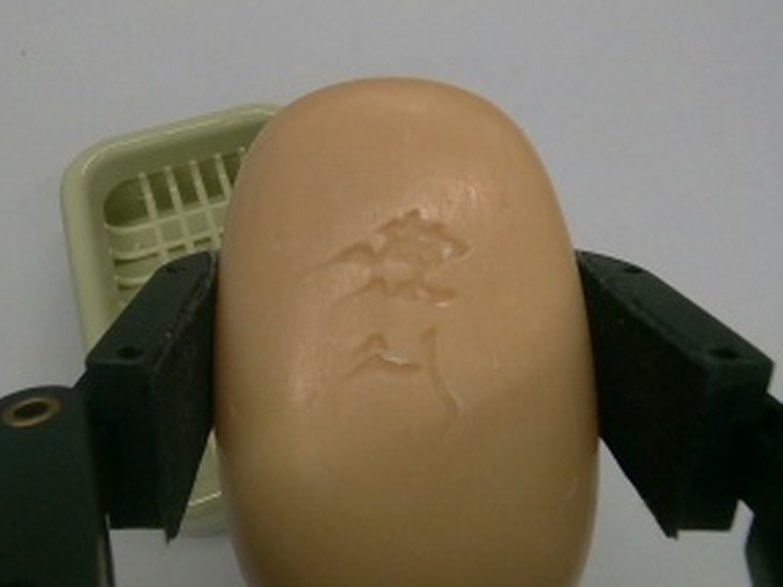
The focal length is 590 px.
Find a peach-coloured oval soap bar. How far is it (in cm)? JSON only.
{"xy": [407, 424], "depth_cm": 7.2}
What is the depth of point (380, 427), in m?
0.072
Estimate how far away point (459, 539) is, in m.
0.071
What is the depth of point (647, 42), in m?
0.271
